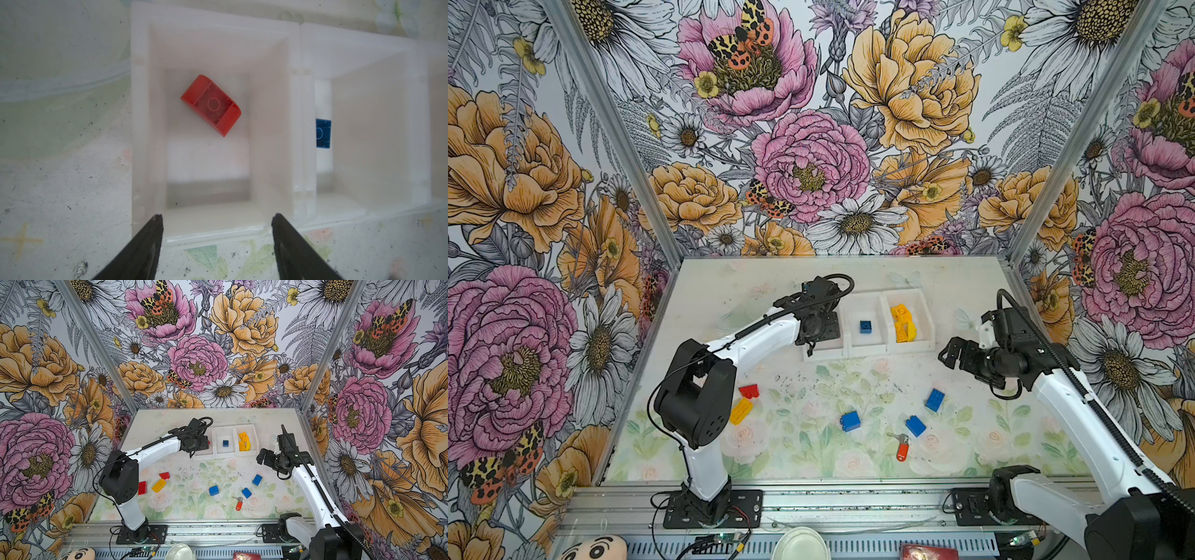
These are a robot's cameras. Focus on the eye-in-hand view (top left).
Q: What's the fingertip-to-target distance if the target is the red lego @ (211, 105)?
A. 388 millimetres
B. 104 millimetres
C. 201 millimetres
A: B
